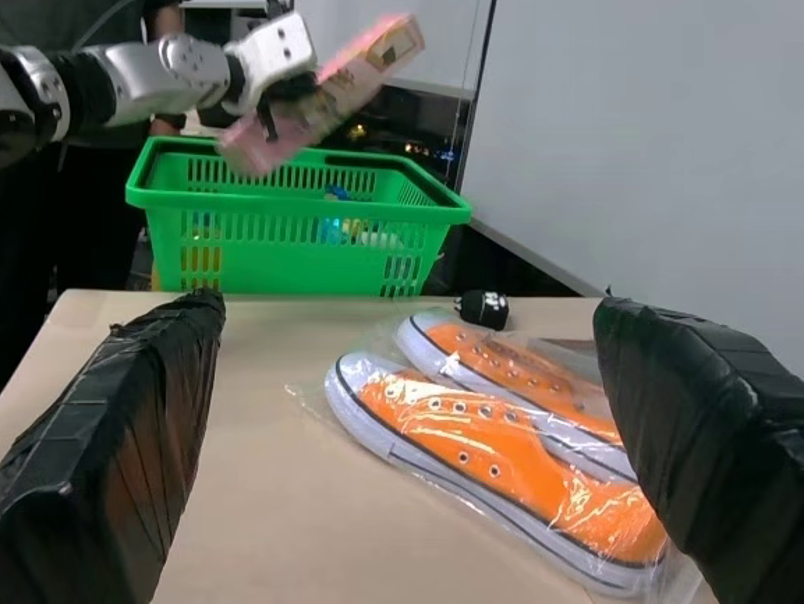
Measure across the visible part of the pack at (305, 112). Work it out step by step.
Real size ≈ 21.2 cm
Edge pixels: (231, 166), (420, 30)
Size in the image = sqrt((420 - 231)^2 + (166 - 30)^2) = 233 px
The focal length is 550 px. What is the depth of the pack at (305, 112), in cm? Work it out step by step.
Distance from the camera = focal length * real size / size in the image = 550 * 21.2 / 233 = 50.0 cm
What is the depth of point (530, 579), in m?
0.322
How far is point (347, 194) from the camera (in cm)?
84.5
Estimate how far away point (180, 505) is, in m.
0.078
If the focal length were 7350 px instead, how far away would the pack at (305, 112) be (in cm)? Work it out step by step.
Distance from the camera = focal length * real size / size in the image = 7350 * 21.2 / 233 = 668.8 cm
